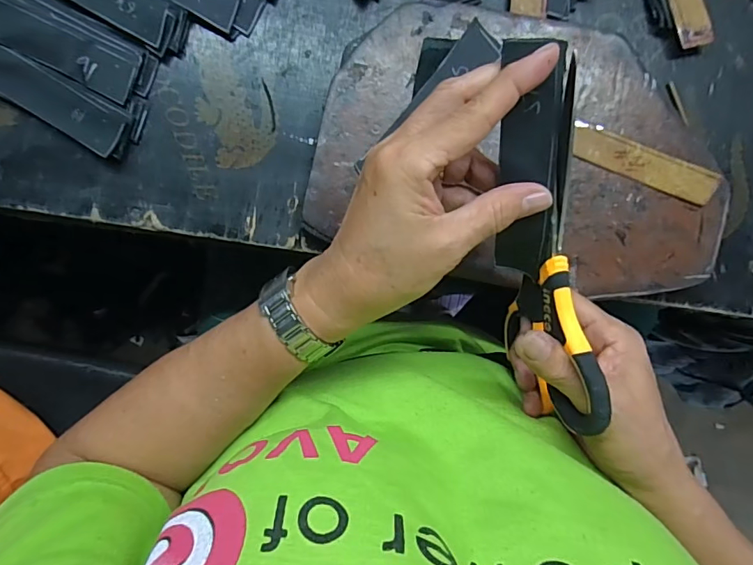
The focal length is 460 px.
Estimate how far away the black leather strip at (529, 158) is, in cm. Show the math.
Edges: (538, 39), (531, 278)
Actual size ≈ 12.2 cm
Size in the image = √((538 − 531)² + (278 − 39)²) = 239 px
Depth = focal length × actual size / size in the image = 460 × 12.2 / 239 = 23.5 cm
